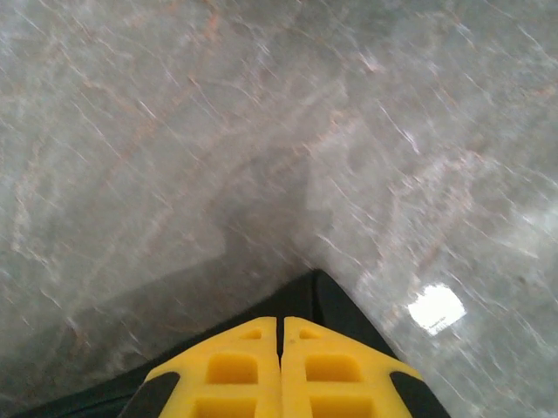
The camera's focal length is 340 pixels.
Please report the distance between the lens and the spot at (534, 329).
I'd estimate 173 mm.
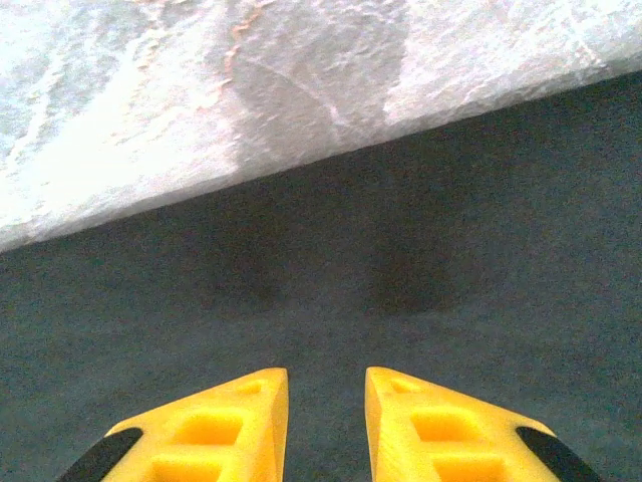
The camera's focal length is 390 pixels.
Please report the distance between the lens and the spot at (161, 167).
I'd estimate 93 mm.
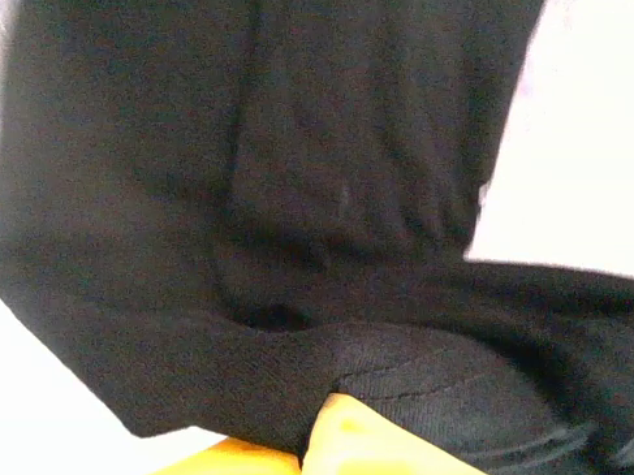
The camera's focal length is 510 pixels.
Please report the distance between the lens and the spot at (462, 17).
I'd estimate 249 mm.
